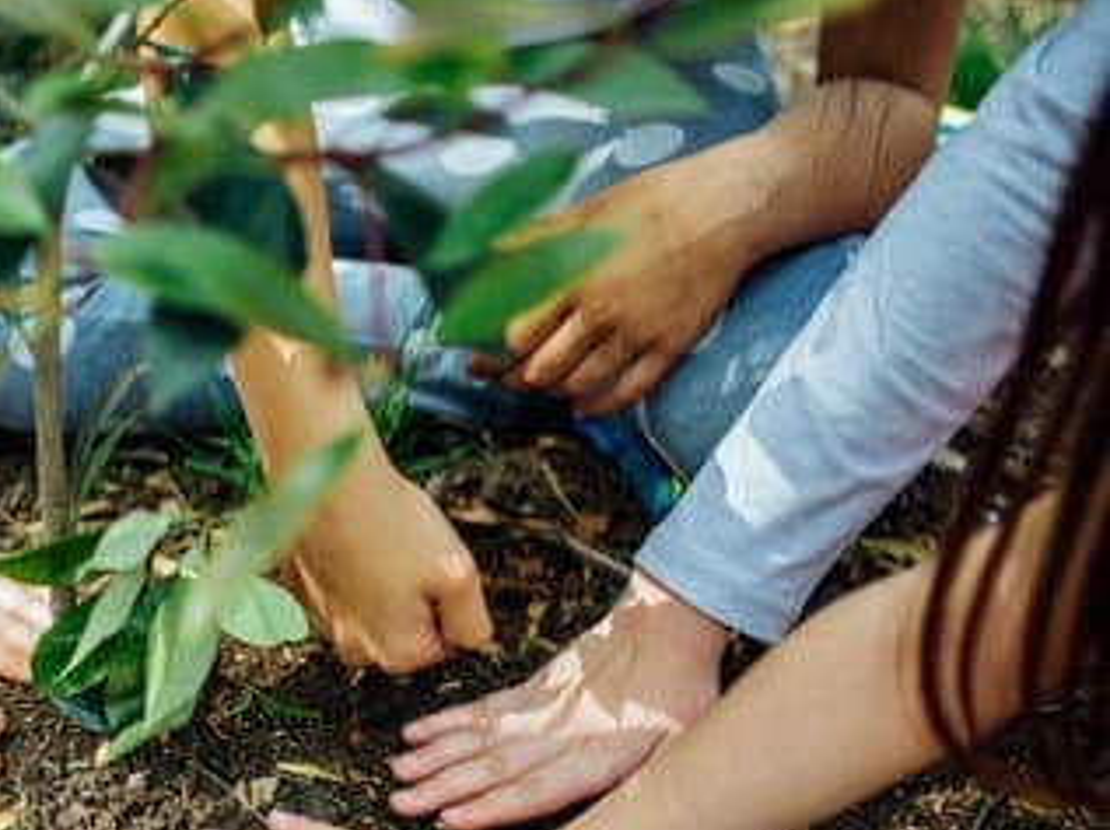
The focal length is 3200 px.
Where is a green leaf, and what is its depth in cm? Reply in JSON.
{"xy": [218, 590], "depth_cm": 99.3}
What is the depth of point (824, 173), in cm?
144.9
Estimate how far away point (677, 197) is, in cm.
144.3
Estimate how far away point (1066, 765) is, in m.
1.163
